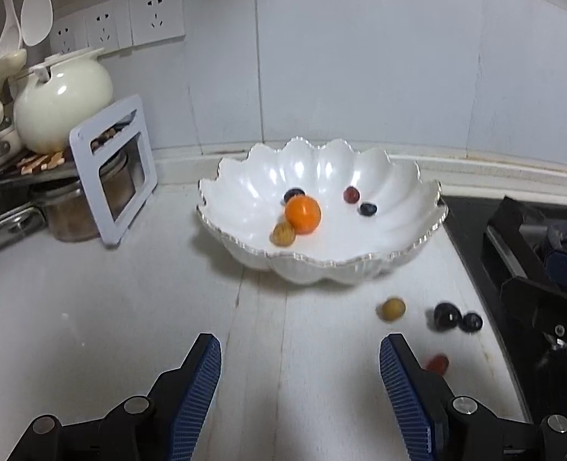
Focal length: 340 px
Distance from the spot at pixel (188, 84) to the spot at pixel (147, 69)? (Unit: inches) Roughly 2.9 inches.
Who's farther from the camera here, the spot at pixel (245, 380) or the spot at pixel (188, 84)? The spot at pixel (188, 84) is the farther one.
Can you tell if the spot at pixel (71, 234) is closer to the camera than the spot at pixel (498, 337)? No.
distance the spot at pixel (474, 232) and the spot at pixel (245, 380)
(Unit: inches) Just about 13.7 inches.
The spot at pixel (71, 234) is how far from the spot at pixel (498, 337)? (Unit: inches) ~21.6 inches
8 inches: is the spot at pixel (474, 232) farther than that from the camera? Yes.
